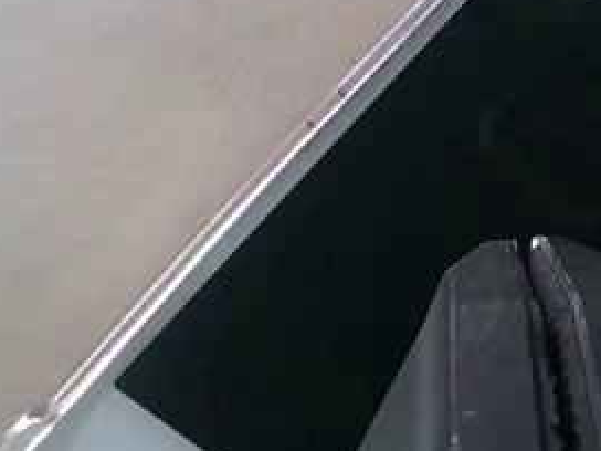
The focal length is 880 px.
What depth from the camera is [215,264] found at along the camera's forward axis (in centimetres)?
11.2

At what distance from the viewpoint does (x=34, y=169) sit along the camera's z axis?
11.6 cm

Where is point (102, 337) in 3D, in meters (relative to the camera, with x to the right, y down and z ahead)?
(-0.023, 0.013, 0.107)

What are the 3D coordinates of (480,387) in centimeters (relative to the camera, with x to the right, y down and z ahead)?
(1.4, 1.3, 6.8)

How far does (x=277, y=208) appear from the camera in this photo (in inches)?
4.57

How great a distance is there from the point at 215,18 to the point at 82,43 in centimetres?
1.9

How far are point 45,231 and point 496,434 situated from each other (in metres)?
0.068

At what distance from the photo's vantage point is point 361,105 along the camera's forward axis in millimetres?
126

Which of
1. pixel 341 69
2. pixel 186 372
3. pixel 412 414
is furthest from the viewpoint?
pixel 341 69

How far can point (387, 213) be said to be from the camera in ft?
0.376

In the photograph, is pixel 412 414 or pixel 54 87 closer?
pixel 412 414

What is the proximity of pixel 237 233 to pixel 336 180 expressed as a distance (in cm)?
1.5

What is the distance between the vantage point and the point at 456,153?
12.0cm

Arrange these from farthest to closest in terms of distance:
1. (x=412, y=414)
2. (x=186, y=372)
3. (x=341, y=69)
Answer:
(x=341, y=69)
(x=186, y=372)
(x=412, y=414)

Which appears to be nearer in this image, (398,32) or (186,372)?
(186,372)

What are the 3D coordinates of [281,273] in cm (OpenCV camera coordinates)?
(-0.2, 0.6, 11.1)

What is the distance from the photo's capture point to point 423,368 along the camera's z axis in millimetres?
77

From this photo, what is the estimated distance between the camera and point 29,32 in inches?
5.10

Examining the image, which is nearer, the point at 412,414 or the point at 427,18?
the point at 412,414

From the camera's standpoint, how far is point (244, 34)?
0.437 feet

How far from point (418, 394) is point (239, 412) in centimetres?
3.3
